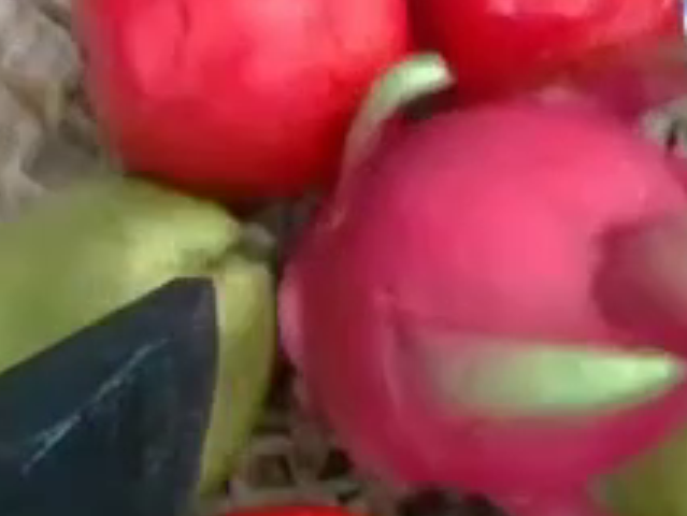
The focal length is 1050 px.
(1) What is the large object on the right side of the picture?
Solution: It is a pink dragon fruit.
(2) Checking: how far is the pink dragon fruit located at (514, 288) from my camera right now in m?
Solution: 0.199 m.
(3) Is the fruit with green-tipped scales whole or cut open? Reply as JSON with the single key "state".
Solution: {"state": "whole"}
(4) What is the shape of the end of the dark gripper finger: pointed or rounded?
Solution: Pointed, like an angled wedge
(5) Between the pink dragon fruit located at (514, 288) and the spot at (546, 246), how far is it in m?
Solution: 0.011 m.
